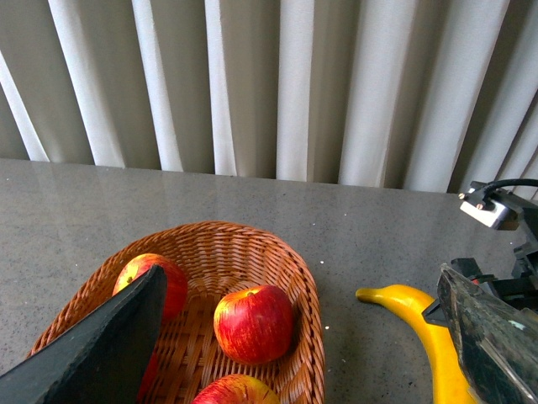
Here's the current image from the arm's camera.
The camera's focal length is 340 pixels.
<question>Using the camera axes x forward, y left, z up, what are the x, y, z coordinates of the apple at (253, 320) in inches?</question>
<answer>(11.1, 0.5, -3.8)</answer>
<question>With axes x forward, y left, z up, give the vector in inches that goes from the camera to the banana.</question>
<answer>(15.1, -6.2, -4.3)</answer>
